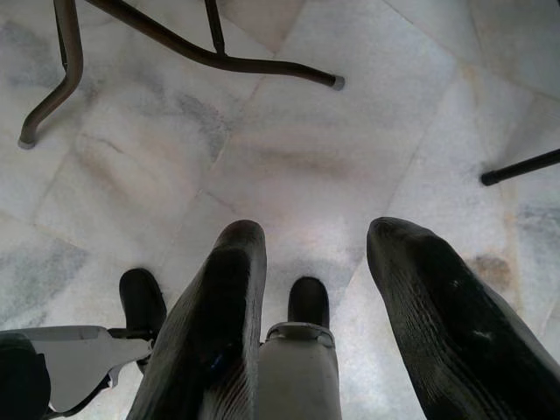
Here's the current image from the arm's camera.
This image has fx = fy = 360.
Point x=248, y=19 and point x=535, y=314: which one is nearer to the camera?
Point x=535, y=314.
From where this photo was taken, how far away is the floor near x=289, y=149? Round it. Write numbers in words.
Twenty-seven inches.
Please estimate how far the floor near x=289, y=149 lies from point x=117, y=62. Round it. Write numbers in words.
Sixteen inches.
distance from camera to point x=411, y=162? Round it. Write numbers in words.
Twenty-six inches.
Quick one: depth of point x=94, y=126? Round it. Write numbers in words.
Twenty-eight inches.
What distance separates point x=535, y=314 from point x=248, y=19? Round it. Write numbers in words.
Thirty-one inches.
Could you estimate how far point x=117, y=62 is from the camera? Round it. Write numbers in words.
Twenty-nine inches.
